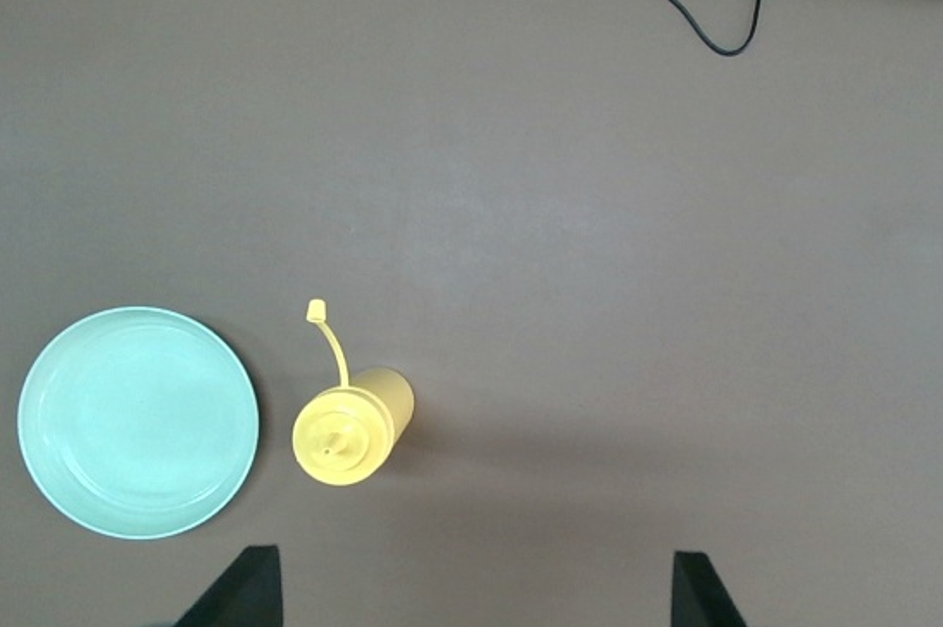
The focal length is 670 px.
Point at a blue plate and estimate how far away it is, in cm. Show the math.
Pixel: (137, 415)
Edges: (55, 339), (222, 506)
Span in pixels = √((222 - 55)² + (506 - 339)²) = 236 px
Real span ≈ 19.8 cm
Distance from the camera = focal length × real span / span in pixels = 670 × 19.8 / 236 = 56.2 cm
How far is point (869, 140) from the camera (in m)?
0.610
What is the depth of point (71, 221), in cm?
57.6
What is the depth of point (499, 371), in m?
0.598
